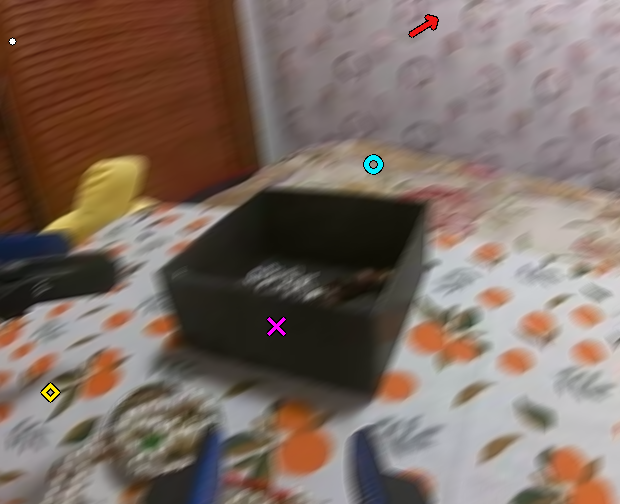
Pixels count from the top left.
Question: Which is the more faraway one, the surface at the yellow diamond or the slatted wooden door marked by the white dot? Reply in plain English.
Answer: The slatted wooden door marked by the white dot is deeper.

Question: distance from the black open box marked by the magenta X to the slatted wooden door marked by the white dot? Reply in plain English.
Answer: Approximately 87.6 centimeters.

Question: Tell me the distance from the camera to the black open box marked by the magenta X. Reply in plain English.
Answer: Roughly 20.8 centimeters from the viewpoint.

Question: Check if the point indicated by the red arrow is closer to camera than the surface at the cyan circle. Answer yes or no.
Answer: no

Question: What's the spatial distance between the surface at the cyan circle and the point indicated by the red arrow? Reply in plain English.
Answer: It's about 97.7 centimeters.

